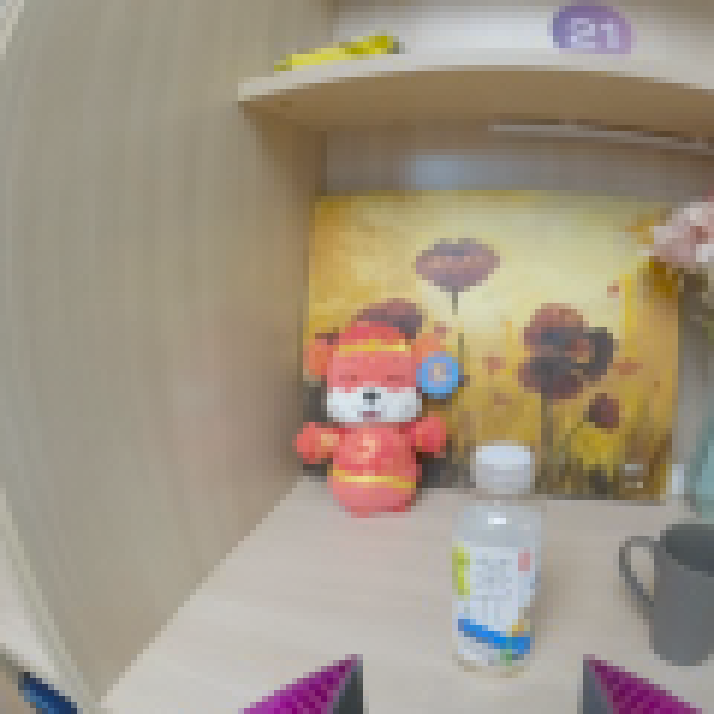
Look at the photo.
Checking: how far is pixel x=383, y=467 from my camera right now (cm)? Close to 59.4 cm.
So how far away from us is pixel x=181, y=86 in this picture (cm)? Somewhere near 43.7 cm.
Seen from the camera, which is farther off, pixel x=199, y=288 or pixel x=675, y=556? pixel x=199, y=288
depth of pixel x=229, y=651
(in cm) Roughly 39.5 cm from the viewpoint.
